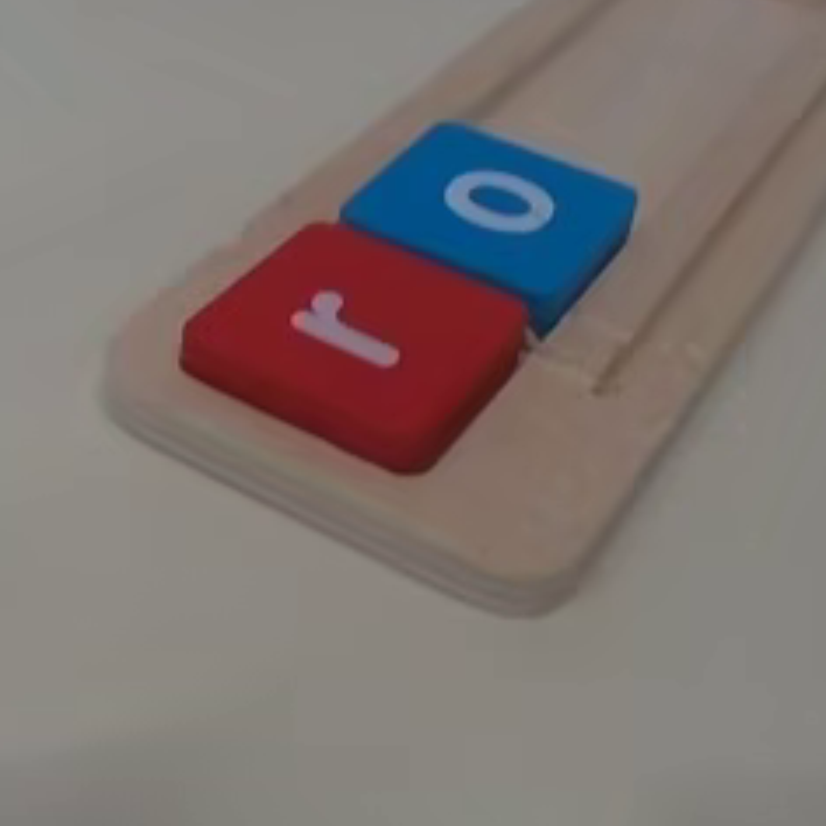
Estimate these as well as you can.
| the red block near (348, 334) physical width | 1.4 in |
